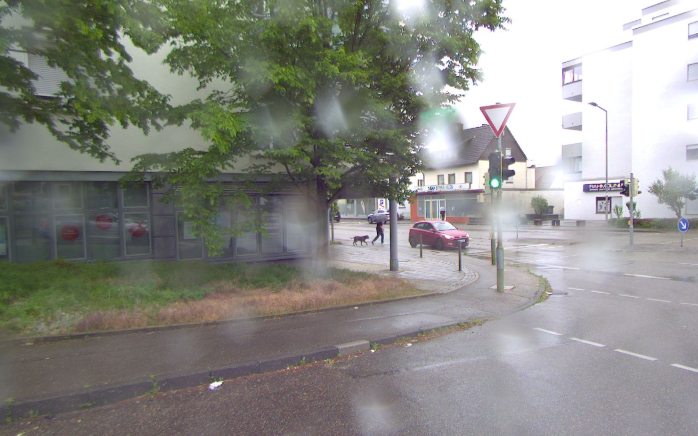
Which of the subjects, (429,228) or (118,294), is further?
(429,228)

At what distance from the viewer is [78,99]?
622cm

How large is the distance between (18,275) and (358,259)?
11.3 m

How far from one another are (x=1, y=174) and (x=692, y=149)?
136 feet

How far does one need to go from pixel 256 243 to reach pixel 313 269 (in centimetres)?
350

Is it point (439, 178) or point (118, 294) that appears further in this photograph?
point (439, 178)

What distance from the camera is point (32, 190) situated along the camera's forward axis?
10.5 m

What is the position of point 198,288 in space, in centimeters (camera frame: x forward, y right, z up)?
(732, -232, -105)

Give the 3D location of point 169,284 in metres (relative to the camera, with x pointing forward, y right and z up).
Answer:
(8.06, -3.05, -1.09)

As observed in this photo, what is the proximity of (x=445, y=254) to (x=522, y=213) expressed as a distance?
33.4m

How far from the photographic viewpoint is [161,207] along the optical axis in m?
11.5

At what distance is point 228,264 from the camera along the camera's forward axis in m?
10.6

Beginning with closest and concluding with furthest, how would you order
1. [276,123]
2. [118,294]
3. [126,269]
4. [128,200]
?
[118,294]
[276,123]
[126,269]
[128,200]

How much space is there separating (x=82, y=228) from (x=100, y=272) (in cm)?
222

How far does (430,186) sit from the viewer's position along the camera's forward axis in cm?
5260

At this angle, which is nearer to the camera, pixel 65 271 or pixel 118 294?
pixel 118 294

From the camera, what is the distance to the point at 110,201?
441 inches

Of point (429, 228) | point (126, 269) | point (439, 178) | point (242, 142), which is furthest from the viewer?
point (439, 178)

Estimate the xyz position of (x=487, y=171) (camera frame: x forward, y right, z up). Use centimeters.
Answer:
(1045, 317, 102)

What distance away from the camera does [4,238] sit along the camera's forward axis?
10.2m

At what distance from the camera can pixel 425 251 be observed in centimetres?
2092

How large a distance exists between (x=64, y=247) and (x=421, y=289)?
8085mm

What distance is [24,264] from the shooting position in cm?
903
